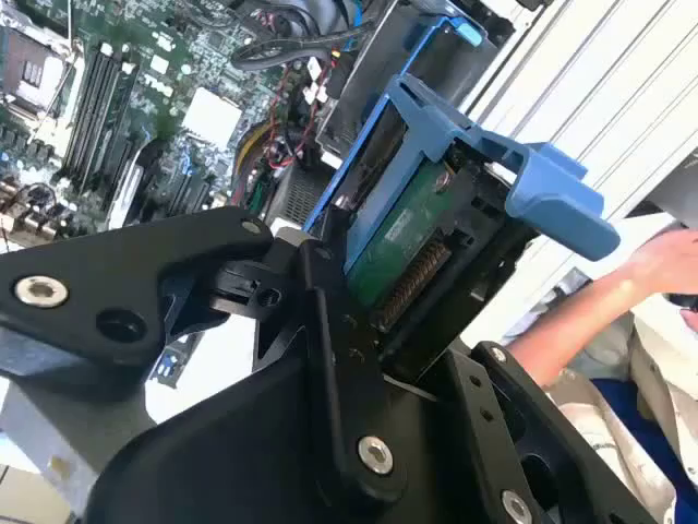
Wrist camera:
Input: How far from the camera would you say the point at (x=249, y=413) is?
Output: The depth is 6.9 cm.
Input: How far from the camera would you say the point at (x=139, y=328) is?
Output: The depth is 7.0 cm.
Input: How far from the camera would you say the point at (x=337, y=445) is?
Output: The depth is 6.4 cm.
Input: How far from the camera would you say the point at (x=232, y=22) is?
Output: The depth is 37.1 cm.
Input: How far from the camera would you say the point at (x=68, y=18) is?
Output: The depth is 36.9 cm.
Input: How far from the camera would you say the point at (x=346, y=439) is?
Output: The depth is 6.5 cm.
